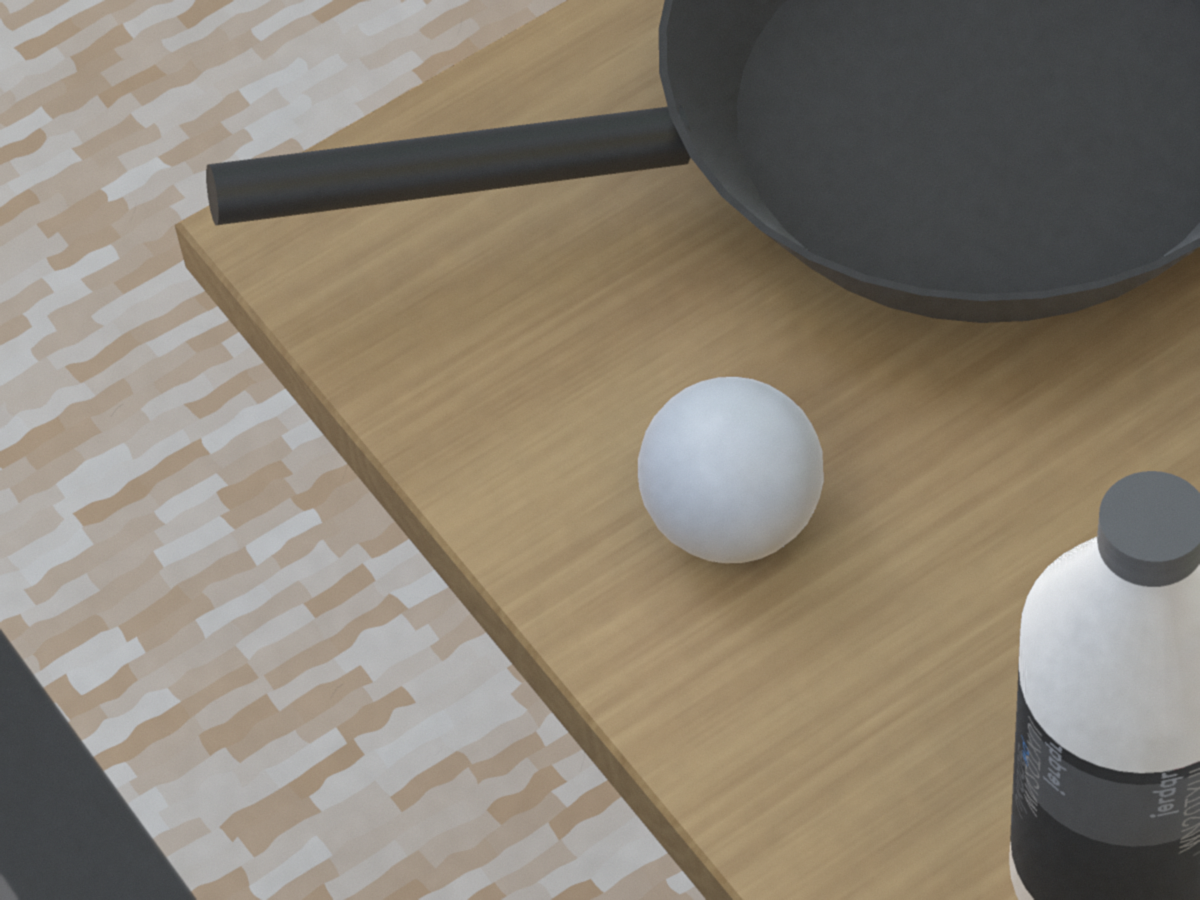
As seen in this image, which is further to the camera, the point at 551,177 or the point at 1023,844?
the point at 551,177

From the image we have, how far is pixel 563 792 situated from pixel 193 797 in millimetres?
212

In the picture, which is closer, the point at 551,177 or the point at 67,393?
the point at 551,177

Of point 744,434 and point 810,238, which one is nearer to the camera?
point 744,434

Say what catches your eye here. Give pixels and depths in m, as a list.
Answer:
- bottle [1113,707]: 1.027 m

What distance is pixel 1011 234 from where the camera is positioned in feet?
4.289

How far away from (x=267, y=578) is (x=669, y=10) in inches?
34.90

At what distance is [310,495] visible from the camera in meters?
2.182

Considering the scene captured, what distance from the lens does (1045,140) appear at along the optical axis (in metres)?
1.331

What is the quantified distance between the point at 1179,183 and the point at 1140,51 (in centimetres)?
6.4

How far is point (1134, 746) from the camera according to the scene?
1034mm

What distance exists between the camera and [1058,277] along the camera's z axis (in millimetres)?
1295

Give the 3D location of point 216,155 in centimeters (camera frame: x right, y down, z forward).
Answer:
(-24.7, -19.0, 233.8)

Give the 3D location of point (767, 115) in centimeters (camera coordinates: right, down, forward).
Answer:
(6.2, -12.4, 134.7)

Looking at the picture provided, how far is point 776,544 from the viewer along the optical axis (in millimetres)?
1212

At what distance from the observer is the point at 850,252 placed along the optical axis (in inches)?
51.48

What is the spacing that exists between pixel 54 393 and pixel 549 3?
0.428m

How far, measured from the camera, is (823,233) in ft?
4.309
